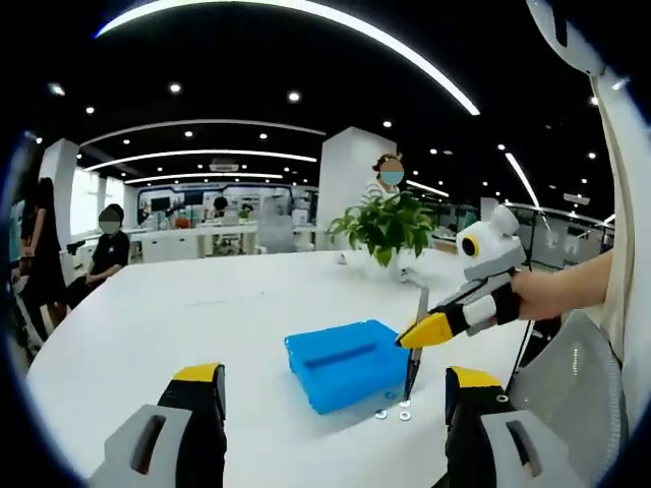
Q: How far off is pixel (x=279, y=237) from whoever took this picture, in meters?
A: about 2.220 m
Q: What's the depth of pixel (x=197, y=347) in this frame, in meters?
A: about 0.307 m
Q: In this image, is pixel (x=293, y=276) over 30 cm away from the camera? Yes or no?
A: yes
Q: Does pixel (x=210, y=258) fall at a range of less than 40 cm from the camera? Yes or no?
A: no
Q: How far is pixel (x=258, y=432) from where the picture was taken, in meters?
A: about 0.176 m
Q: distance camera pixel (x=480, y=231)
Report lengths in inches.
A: about 7.9 in
